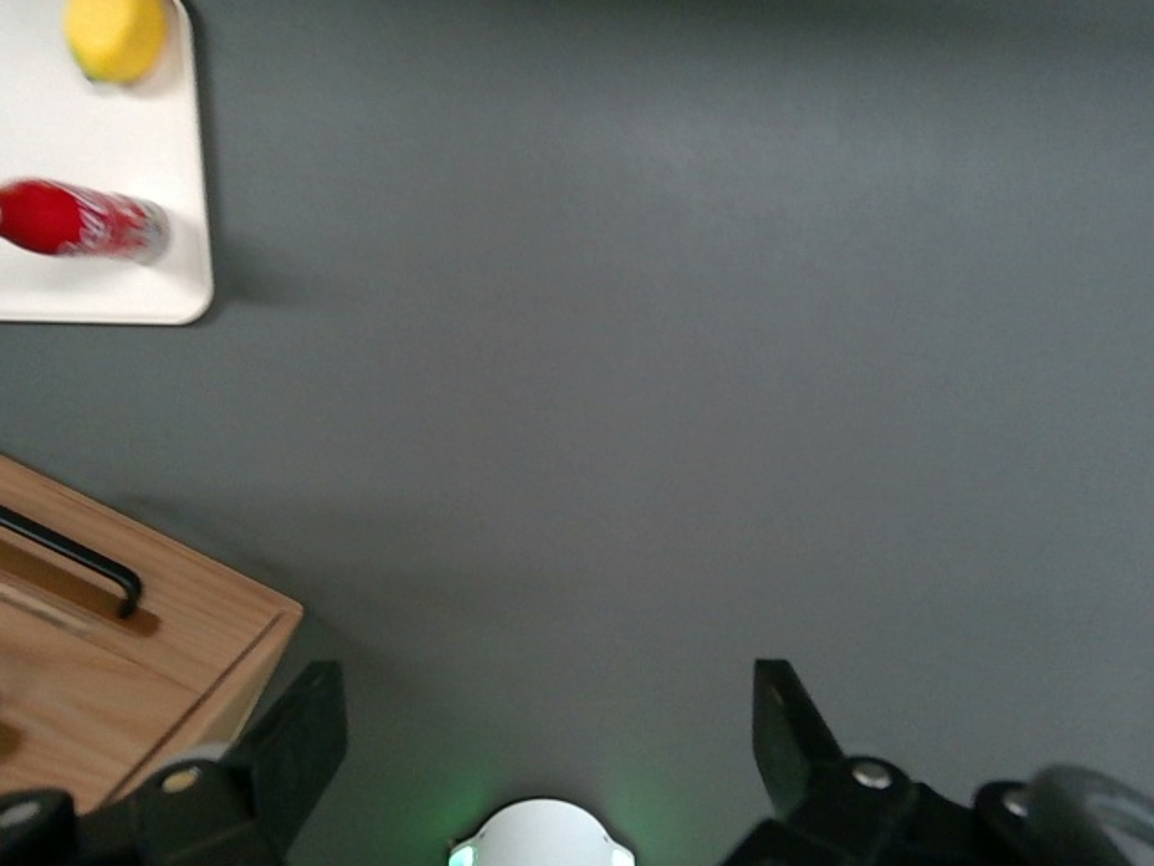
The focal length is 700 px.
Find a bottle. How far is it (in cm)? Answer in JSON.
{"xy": [82, 221], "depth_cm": 46.2}
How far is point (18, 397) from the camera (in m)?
0.585
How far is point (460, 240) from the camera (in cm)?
58.0
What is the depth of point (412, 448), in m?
0.611
